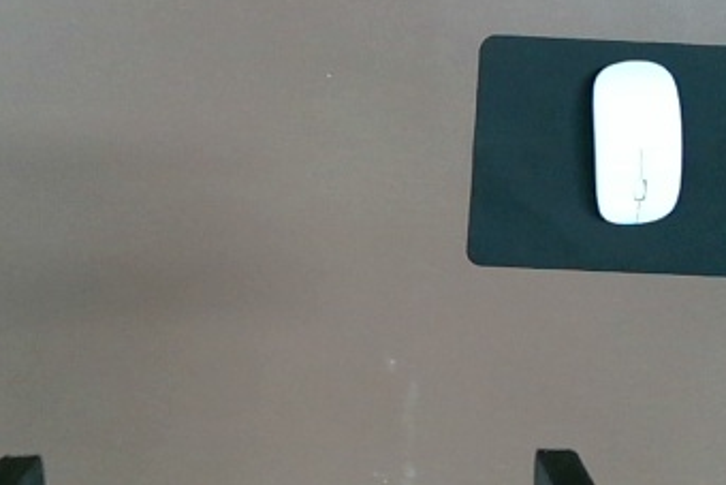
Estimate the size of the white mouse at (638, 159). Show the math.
Real span ≈ 11.1 cm
Edges: (635, 60), (641, 222)
Span in the image = √((641 - 635)² + (222 - 60)²) = 162 px
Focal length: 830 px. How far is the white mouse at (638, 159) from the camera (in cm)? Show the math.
Distance from the camera = focal length × real span / span in the image = 830 × 11.1 / 162 = 56.9 cm
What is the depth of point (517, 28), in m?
0.565
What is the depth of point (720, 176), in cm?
57.9
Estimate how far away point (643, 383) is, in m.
0.604
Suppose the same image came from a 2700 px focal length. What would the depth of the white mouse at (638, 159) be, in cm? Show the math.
Distance from the camera = focal length × real span / span in the image = 2700 × 11.1 / 162 = 185.0 cm
